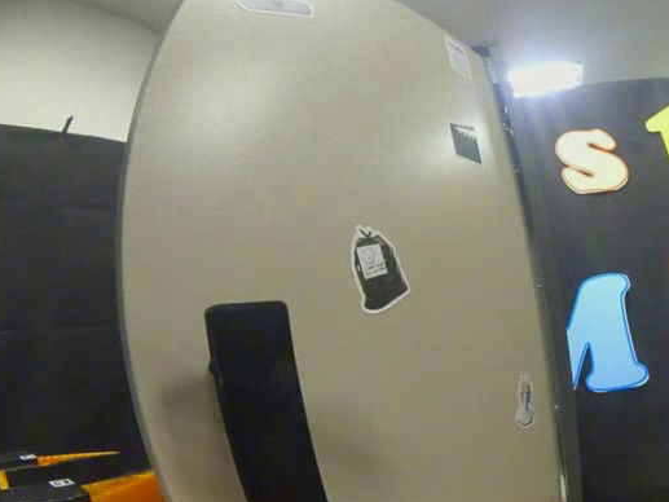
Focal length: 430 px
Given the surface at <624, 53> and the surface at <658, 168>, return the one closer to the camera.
Looks like the surface at <658, 168>.
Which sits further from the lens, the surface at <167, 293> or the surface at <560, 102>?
That's the surface at <560, 102>.
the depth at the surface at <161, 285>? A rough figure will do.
Approximately 155 mm.
